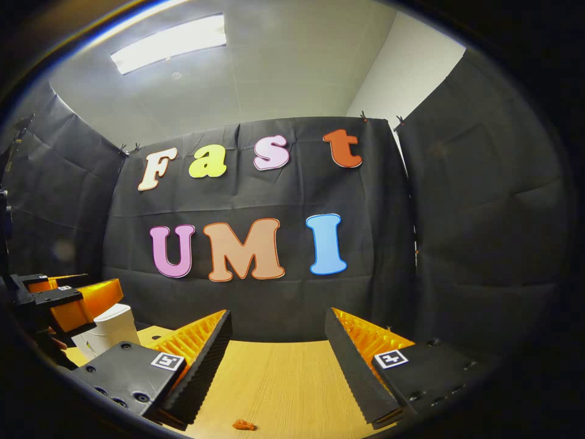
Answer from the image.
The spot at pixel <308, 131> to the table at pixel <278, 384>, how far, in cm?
129.5 centimeters.
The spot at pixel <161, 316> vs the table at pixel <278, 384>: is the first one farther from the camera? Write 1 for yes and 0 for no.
1
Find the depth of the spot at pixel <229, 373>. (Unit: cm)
44.8 centimeters.
